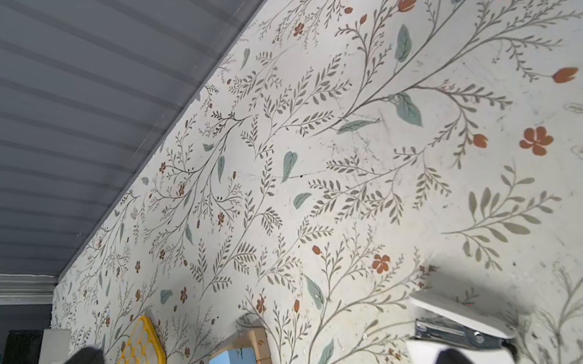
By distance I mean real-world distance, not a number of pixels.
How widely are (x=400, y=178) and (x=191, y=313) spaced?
30.0cm

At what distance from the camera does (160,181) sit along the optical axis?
56.9 centimetres

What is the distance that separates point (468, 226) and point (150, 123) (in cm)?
51.2

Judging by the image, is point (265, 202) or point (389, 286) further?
point (265, 202)

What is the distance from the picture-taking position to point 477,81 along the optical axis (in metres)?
0.264

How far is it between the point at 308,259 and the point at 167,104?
0.373 metres

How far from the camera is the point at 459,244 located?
0.842 feet

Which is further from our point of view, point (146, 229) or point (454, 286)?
point (146, 229)

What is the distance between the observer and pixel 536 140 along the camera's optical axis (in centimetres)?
23.5

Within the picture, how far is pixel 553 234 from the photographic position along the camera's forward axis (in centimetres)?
22.2

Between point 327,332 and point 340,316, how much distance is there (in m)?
0.019

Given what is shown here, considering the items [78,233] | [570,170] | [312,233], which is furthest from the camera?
[78,233]

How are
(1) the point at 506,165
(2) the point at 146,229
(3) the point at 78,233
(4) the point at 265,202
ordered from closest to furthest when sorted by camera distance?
(1) the point at 506,165, (4) the point at 265,202, (2) the point at 146,229, (3) the point at 78,233

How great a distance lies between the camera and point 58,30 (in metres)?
0.434

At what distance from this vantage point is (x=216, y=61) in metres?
0.551

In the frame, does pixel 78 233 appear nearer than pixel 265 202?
No

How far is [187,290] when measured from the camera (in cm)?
46.6

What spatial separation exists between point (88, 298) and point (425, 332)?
64.5cm

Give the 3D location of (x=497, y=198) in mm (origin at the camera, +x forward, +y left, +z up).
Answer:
(245, -129, -9)

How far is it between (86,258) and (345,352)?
2.000ft

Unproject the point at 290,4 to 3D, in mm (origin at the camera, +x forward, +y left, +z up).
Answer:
(421, 3, 194)

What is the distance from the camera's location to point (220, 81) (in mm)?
497

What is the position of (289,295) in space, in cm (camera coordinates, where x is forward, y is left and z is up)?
(35.1, 0.3, -9.6)
